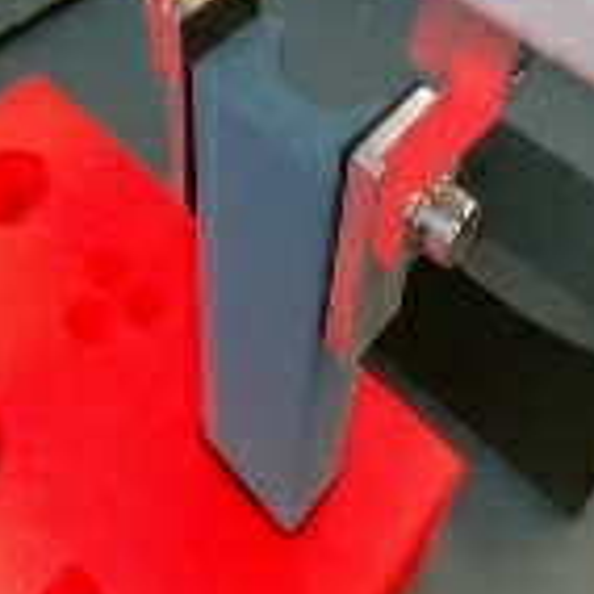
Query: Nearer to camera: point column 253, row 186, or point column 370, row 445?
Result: point column 253, row 186
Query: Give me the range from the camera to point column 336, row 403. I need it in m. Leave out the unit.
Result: 0.16
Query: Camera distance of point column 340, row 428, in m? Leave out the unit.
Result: 0.17
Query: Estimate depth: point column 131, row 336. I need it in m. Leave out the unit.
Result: 0.23
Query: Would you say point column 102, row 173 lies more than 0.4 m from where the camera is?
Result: no
